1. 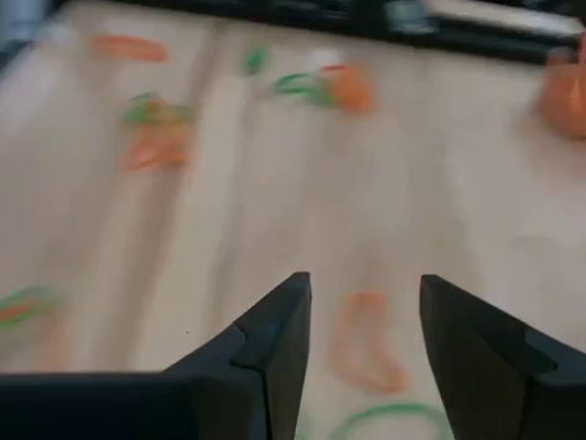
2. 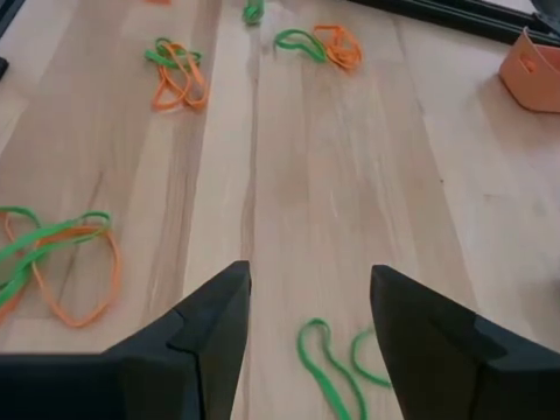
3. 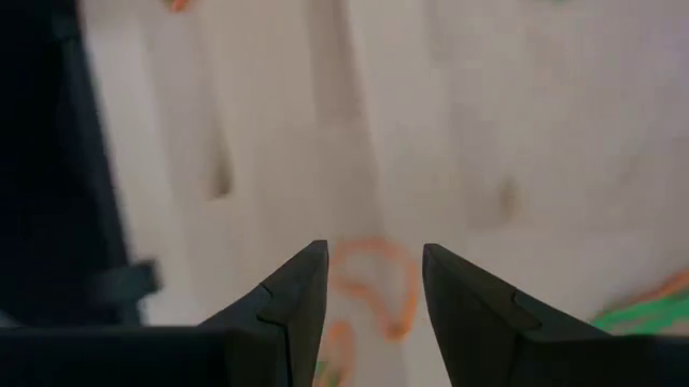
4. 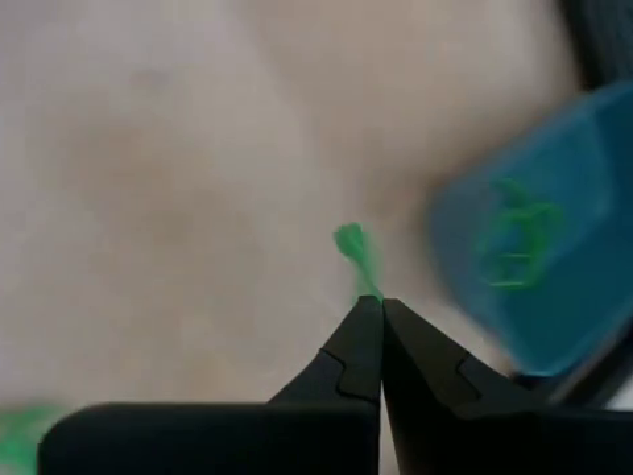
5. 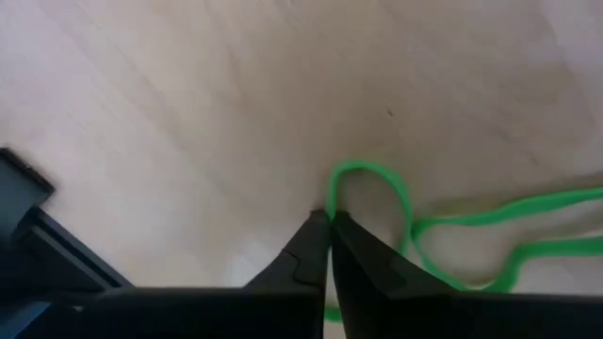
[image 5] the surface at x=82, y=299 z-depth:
14.6 cm.
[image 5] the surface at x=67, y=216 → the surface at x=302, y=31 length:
12.4 cm.
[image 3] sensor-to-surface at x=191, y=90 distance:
22.9 cm.
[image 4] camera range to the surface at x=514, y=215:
24.5 cm.
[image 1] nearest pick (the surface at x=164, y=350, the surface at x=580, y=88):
The surface at x=164, y=350.
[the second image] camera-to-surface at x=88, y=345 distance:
22.0 cm.
